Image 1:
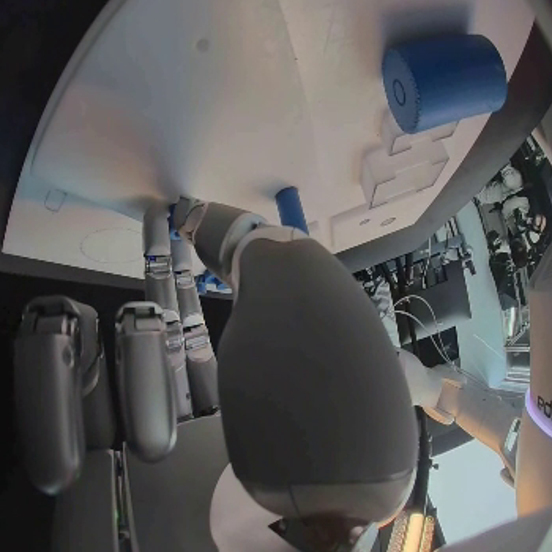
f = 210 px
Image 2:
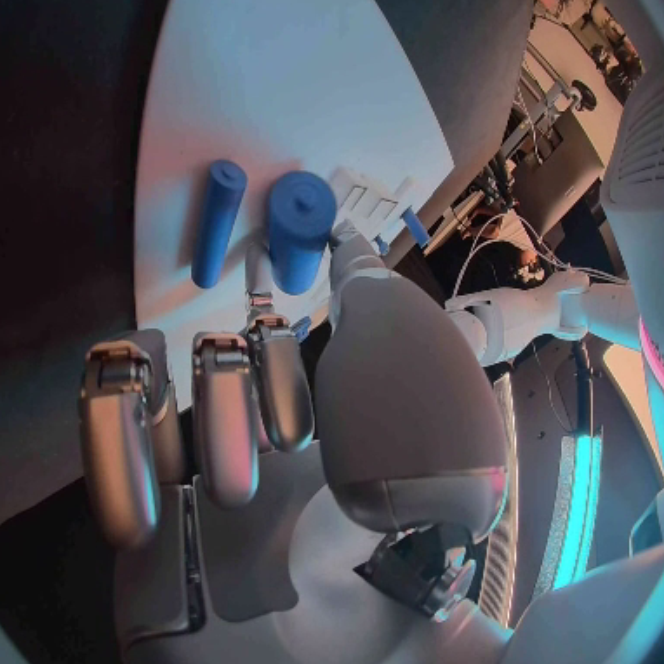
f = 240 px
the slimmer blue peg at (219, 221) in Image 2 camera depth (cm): 7.3
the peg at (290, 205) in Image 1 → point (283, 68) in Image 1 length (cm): 7.3
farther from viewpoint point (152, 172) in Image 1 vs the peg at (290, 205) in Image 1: peg at (290, 205) in Image 1
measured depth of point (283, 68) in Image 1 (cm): 7.5
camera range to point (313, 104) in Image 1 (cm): 9.7
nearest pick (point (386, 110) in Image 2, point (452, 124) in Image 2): point (386, 110) in Image 2
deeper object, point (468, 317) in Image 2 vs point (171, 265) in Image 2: point (468, 317) in Image 2
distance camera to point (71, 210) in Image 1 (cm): 9.1
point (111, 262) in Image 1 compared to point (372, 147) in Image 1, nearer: point (372, 147) in Image 1
